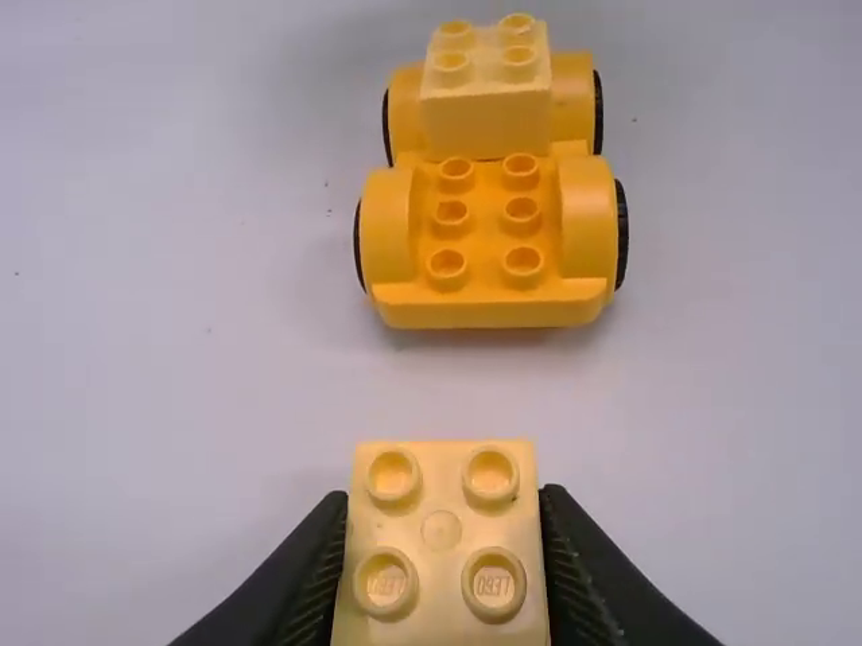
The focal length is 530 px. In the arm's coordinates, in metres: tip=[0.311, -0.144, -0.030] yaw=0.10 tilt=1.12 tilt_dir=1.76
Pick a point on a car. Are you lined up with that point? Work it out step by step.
Car: pixel (492, 307)
Spot straight below the gripper: (445, 518)
Offset right in the image ≈ 0.012 m
Offset up in the image ≈ 0.042 m
Image right, in the arm's axes = (cos(yaw), sin(yaw)) = (cos(0.10), sin(0.10)) = (0.995, 0.100)
Image up, in the arm's axes = (-sin(yaw), cos(yaw)) = (-0.100, 0.995)
Move = offset right · image right + offset up · image up = 0.012 · (0.995, 0.100) + 0.042 · (-0.100, 0.995) = (0.008, 0.043) m
Goal = tip + move = (0.311, -0.144) + (0.008, 0.043) = (0.319, -0.101) m
Distance to move = √(0.008² + 0.043²) = 0.044 m
Lined up (within 0.02 m)? 0.044 ≥ 0.02, so no
